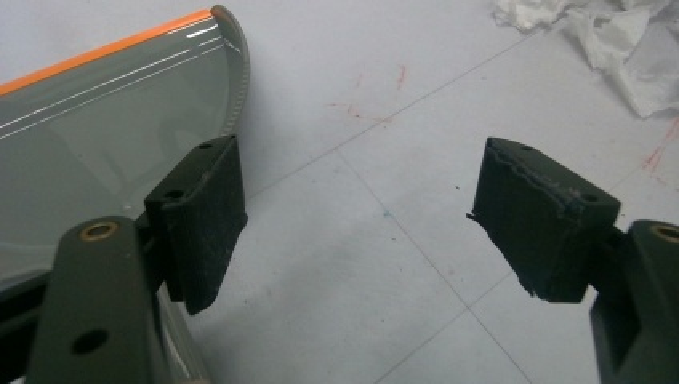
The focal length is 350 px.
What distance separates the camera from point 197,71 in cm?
20.1

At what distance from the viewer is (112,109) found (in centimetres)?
18.8

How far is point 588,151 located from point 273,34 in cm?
18.7

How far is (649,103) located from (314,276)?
19.4cm

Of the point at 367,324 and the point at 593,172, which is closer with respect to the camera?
the point at 367,324

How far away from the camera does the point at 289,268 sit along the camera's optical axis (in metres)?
0.146

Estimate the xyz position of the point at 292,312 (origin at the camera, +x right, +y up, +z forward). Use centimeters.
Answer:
(-1.9, -4.8, 13.8)

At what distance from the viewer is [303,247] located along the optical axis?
0.494 ft

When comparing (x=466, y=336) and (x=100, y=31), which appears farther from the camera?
(x=100, y=31)

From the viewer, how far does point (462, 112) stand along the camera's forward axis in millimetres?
183

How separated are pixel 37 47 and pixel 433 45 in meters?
0.242

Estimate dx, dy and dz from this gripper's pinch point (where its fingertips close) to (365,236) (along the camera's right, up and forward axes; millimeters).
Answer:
(7, -24, 45)

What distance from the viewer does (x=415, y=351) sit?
130 millimetres

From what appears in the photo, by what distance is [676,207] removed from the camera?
15.3 centimetres

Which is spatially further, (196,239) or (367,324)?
(367,324)

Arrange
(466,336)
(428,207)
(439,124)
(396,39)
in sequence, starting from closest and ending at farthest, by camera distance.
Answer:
(466,336) → (428,207) → (439,124) → (396,39)

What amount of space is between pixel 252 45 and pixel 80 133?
10.6 centimetres

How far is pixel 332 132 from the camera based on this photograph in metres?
0.180

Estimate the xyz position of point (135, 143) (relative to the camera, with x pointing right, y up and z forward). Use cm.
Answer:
(-10.5, 2.5, 17.8)

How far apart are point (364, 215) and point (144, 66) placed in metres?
0.157

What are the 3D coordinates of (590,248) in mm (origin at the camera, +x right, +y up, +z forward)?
(54, -12, 75)

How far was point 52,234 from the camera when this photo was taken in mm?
155

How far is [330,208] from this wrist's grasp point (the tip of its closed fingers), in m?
0.054

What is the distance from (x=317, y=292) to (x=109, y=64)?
181mm

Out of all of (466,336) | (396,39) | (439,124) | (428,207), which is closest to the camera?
(466,336)

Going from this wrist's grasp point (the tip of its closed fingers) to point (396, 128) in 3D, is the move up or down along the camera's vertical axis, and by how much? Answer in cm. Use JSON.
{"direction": "up", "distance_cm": 2.8}

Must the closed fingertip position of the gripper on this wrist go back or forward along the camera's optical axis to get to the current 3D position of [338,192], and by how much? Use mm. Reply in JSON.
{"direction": "forward", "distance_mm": 55}
